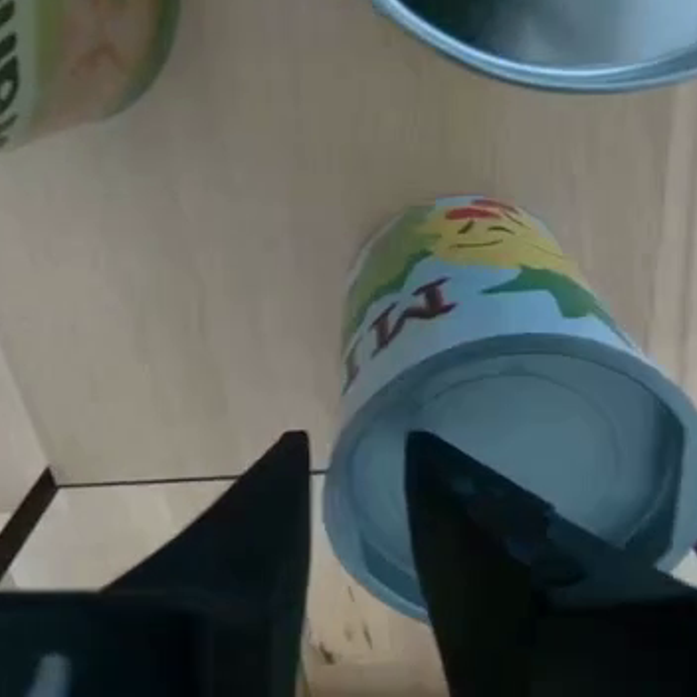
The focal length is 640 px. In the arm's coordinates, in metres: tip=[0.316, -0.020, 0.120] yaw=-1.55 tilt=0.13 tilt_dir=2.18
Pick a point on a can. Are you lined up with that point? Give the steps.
Can: at (492, 359)
Where the gripper would land: (366, 453)
Error right in the picture ≈ 0.020 m
Error up in the picture ≈ 0.015 m
Picture right, in the arm's axes = (cos(yaw), sin(yaw)) = (cos(-1.55), sin(-1.55)) = (0.021, -1.000)
Picture up, in the arm's axes = (-sin(yaw), cos(yaw)) = (1.000, 0.021)
Move = error right * picture right + error up * picture up = 0.020 * (0.021, -1.000) + 0.015 * (1.000, 0.021) = (0.015, -0.020) m
Target = tip + move = (0.316, -0.020) + (0.015, -0.020) = (0.331, -0.040) m
Length of the move = sqrt(0.015^2 + (-0.020)^2) = 0.025 m
Lined up (within 0.02 m)? 0.025 >= 0.02, so no
